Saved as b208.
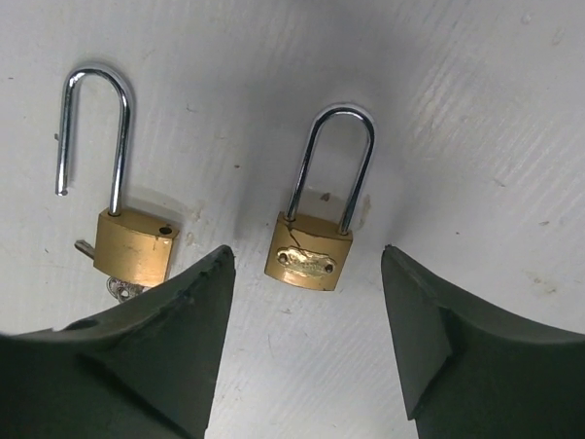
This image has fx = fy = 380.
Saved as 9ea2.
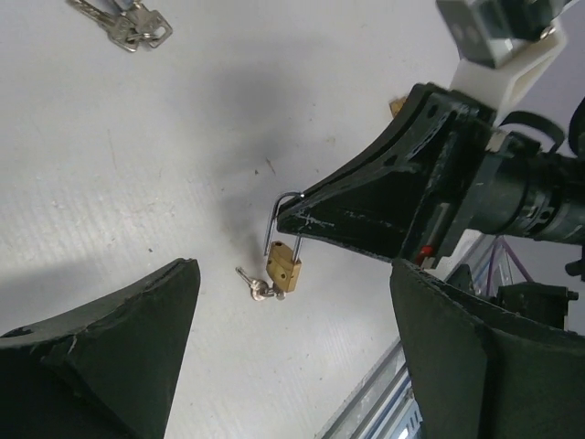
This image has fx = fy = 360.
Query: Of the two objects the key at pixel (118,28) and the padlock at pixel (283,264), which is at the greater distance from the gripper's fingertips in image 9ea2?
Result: key
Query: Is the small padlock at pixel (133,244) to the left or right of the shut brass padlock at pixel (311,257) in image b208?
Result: left
